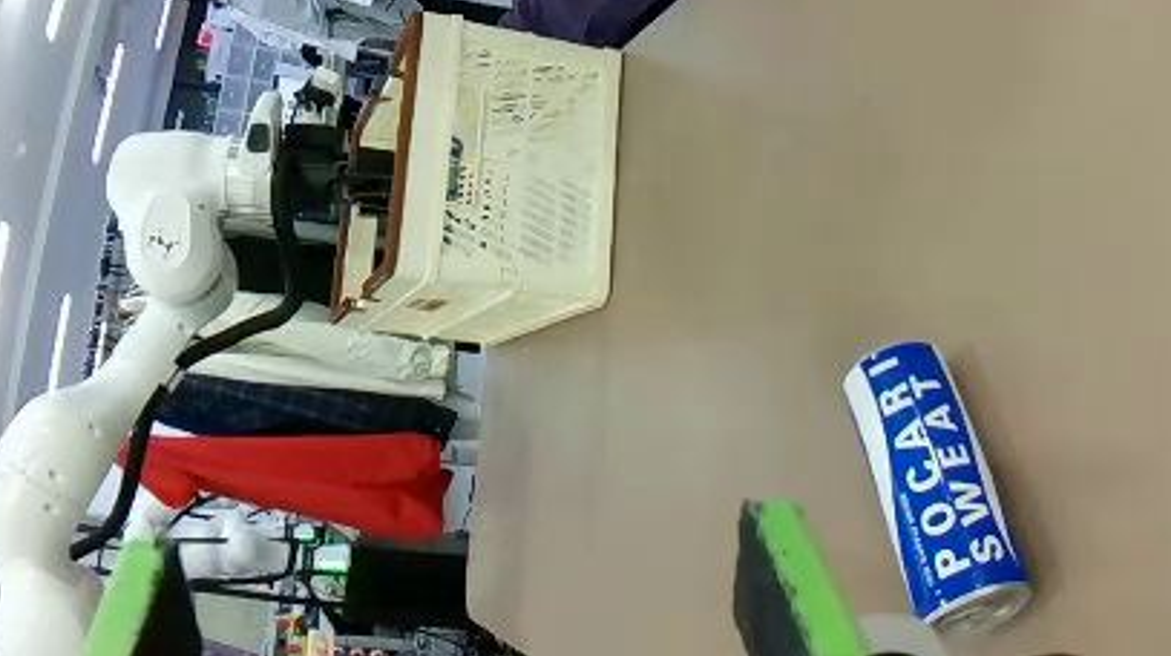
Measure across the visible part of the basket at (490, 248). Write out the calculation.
Physical span: about 20.1 cm
Opposite edges: (393, 172), (611, 196)
Span in pixels = sqrt((611 - 393)^2 + (196 - 172)^2) = 219 px
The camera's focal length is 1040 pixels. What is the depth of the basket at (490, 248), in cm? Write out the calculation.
Distance = focal length * physical span / span in pixels = 1040 * 20.1 / 219 = 95.5 cm
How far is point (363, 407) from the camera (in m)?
2.275
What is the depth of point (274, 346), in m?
2.142
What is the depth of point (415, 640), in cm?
371.7
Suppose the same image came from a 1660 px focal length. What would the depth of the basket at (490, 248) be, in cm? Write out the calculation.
Distance = focal length * physical span / span in pixels = 1660 * 20.1 / 219 = 152.4 cm
